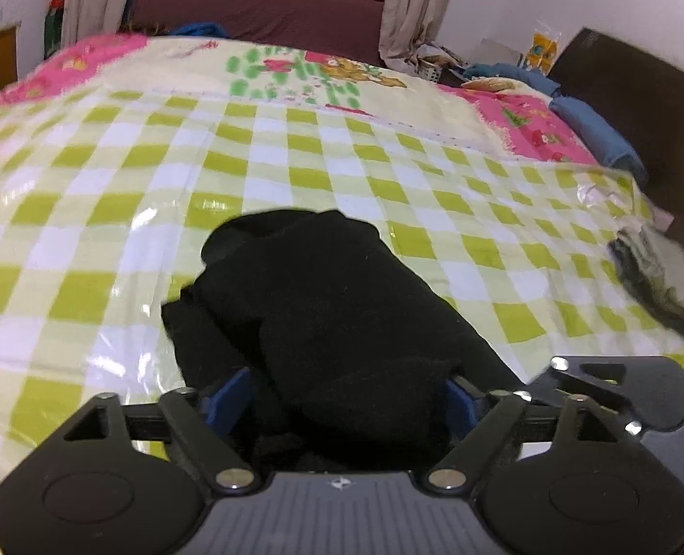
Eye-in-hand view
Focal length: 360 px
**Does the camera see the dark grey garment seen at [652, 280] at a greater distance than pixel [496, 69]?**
no

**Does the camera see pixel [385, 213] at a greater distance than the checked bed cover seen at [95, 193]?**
yes

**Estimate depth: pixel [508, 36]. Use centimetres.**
I'd estimate 166.8 centimetres.

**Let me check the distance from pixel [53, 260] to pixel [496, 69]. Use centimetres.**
Around 156.7 centimetres, point to point.

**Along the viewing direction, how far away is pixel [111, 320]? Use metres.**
Close to 0.234 metres.

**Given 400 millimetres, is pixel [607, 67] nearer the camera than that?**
no

